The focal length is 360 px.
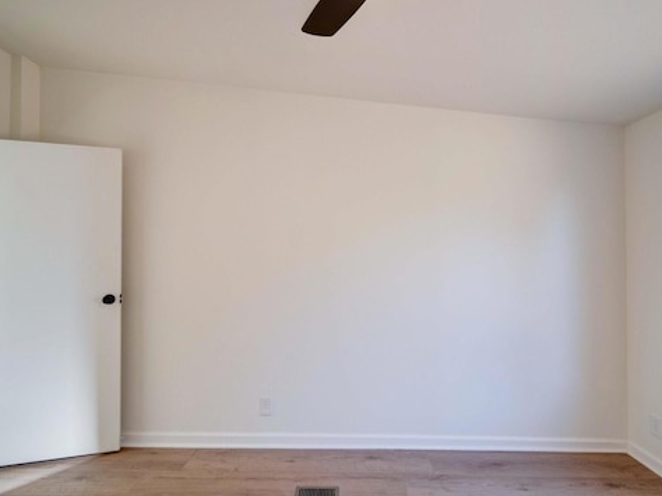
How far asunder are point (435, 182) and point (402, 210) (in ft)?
0.98

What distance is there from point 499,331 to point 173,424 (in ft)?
7.58

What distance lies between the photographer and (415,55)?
1.91m

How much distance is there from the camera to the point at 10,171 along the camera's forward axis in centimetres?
221

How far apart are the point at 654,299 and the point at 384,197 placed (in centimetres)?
185

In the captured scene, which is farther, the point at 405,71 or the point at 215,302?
the point at 215,302

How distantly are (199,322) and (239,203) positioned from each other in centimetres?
85

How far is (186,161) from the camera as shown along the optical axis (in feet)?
8.19

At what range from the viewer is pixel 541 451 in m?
2.44

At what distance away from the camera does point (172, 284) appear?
2.47 metres

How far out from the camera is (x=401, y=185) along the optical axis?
8.27 ft

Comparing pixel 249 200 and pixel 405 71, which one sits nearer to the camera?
pixel 405 71

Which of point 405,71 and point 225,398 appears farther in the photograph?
point 225,398

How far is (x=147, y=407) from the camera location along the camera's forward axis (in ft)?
8.01

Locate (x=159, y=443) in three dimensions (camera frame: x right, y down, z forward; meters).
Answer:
(-1.14, 1.31, 2.43)

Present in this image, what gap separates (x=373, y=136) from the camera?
2520mm

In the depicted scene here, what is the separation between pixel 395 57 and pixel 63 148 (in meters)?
2.06

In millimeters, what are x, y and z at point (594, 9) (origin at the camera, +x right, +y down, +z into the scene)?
(1077, -974, 1486)

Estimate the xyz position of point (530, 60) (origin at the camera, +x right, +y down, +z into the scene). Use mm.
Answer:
(1026, -961, 1872)

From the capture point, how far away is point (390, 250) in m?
2.51

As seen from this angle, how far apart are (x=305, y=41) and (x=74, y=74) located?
1.67m
